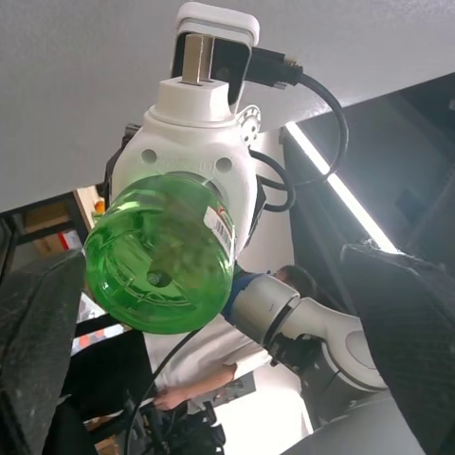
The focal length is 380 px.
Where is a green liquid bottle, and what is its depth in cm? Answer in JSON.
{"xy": [159, 251], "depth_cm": 11.3}
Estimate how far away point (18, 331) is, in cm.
6.3
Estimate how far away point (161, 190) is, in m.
0.117
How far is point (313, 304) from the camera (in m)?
0.339
